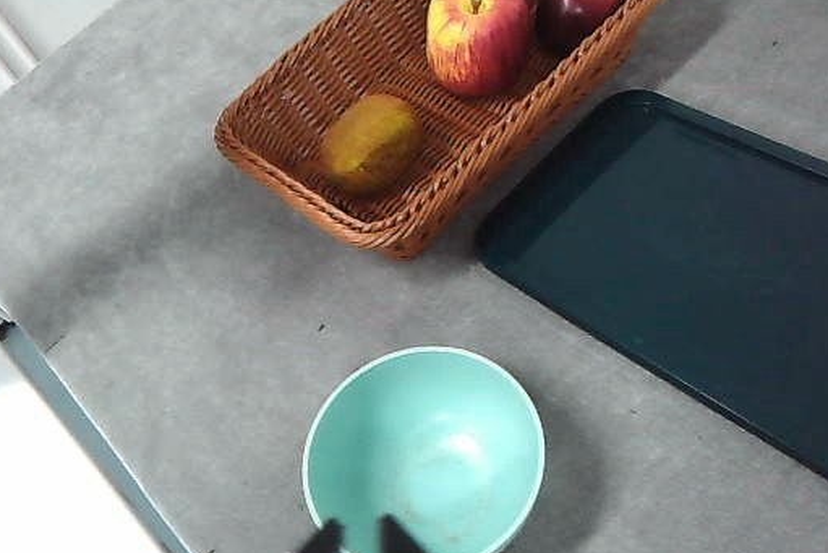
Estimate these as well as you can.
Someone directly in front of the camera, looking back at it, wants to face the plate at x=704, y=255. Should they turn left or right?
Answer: left
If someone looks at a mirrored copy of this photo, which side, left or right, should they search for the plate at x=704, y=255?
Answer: left
